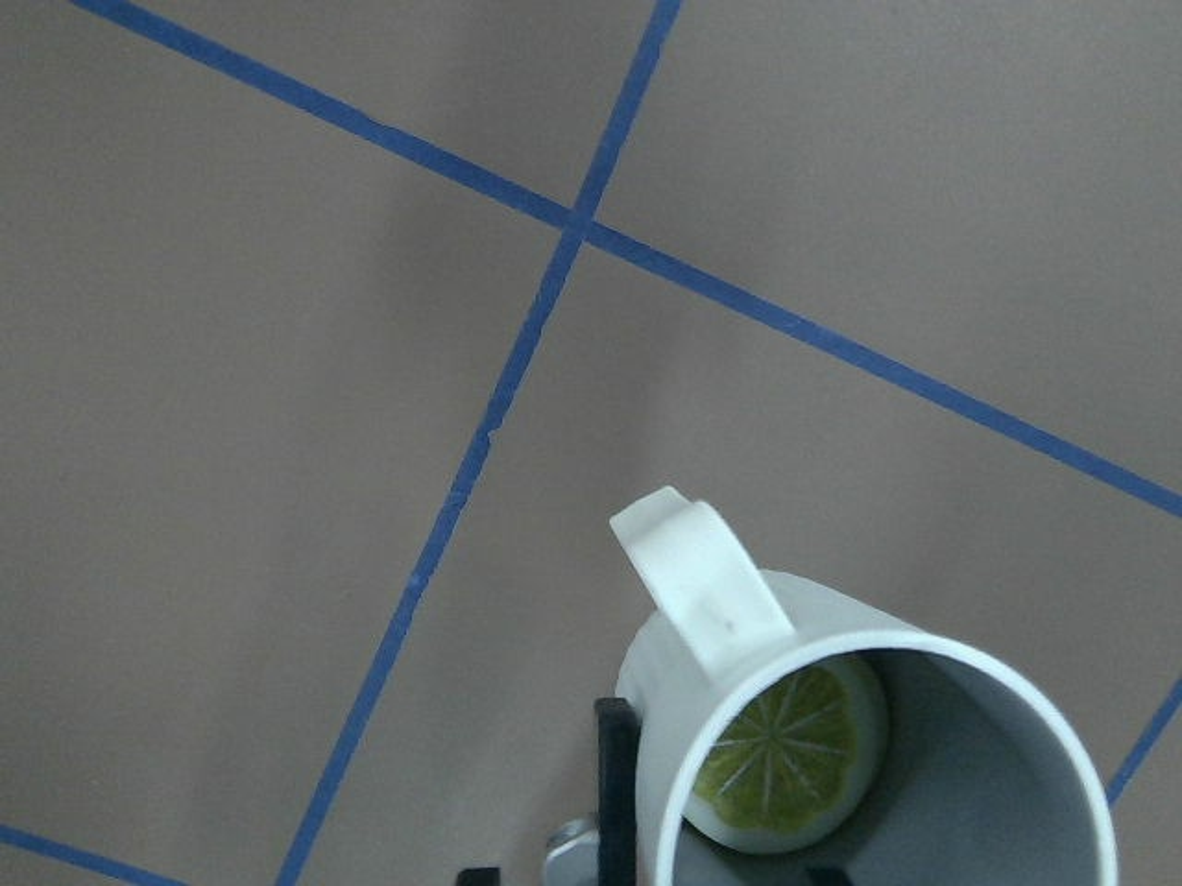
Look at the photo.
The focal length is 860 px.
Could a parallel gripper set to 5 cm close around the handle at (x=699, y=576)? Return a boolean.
true

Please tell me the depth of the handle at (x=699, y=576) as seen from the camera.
182 mm

